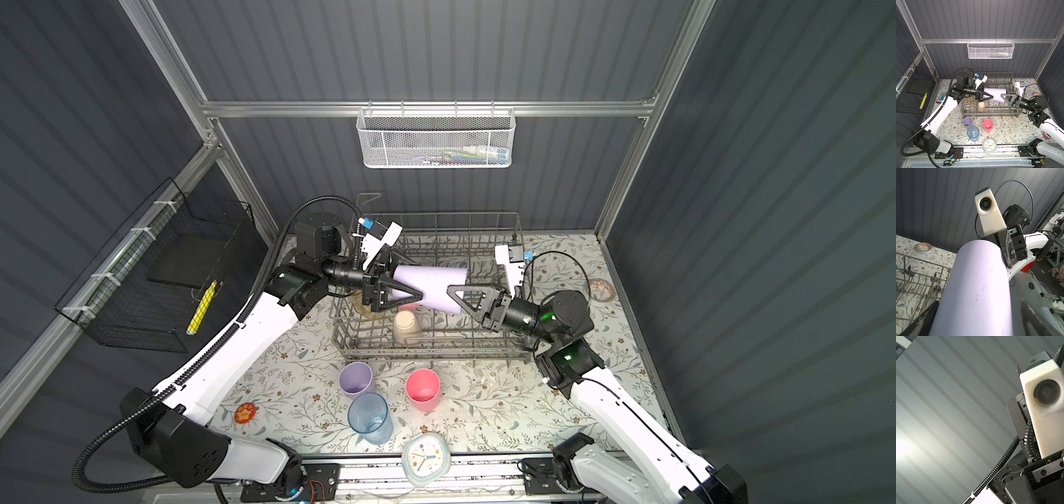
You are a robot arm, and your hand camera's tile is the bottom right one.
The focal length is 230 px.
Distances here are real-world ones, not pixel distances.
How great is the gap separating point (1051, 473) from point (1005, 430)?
0.550 meters

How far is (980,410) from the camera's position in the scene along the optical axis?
0.774 metres

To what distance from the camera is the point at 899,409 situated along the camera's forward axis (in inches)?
32.96

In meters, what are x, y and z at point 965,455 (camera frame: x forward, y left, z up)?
(0.778, 0.042, -0.111)

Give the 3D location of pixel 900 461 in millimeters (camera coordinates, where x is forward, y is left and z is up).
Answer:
(828, 238, -131)

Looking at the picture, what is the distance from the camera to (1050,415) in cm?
19.9

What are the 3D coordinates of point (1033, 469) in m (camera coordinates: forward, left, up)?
(0.210, -0.050, -0.044)

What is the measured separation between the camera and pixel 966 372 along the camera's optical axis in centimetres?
79.2

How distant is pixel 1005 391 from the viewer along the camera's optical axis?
29.85 inches

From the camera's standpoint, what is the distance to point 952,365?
0.803 m

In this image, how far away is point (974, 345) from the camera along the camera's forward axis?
2.593 ft

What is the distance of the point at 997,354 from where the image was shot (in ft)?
2.531

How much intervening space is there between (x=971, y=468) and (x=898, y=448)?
233 millimetres

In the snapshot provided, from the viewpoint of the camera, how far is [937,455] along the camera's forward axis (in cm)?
80.1

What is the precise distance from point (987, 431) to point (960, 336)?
28.3 centimetres

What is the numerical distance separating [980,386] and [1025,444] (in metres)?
0.508

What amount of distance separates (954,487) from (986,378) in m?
0.347

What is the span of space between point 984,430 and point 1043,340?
328 millimetres
